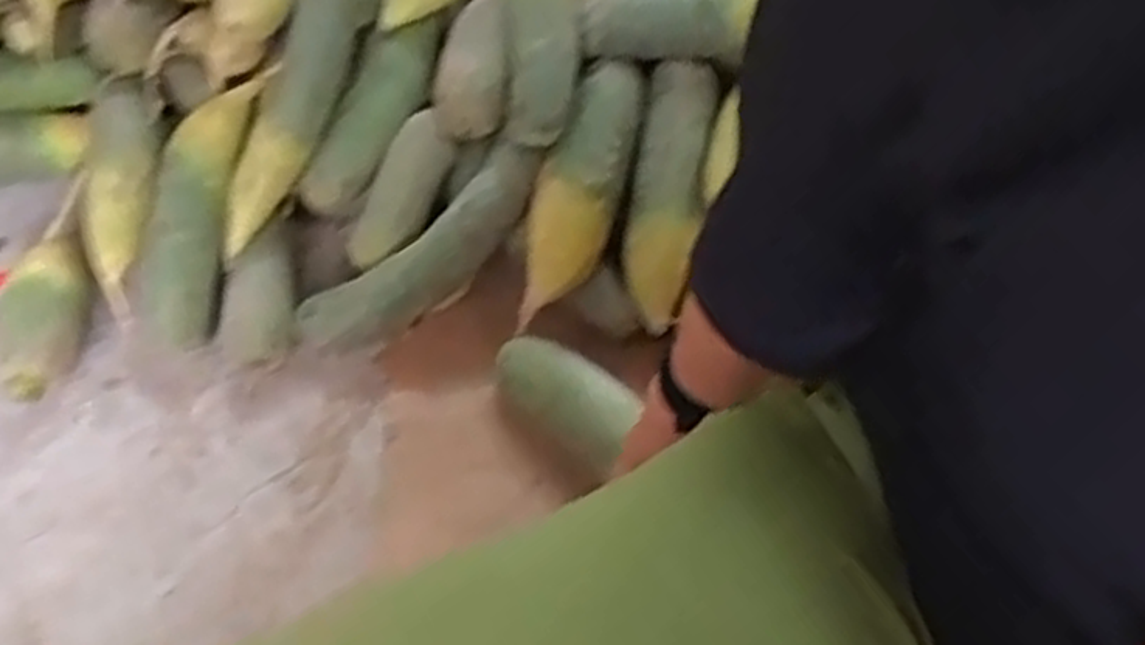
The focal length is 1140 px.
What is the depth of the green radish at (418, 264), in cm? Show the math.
Edges: (310, 345), (542, 154)
True span ≈ 22.9 cm
Apparent span = √((542 − 310)² + (345 − 154)²) = 301 px
Depth = focal length × true span ÷ apparent span = 1140 × 22.9 ÷ 301 = 86.7 cm
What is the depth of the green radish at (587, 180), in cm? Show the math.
Edges: (606, 60), (521, 333)
True span ≈ 21.3 cm
Apparent span = √((606 − 521)² + (333 − 60)²) = 286 px
Depth = focal length × true span ÷ apparent span = 1140 × 21.3 ÷ 286 = 84.9 cm
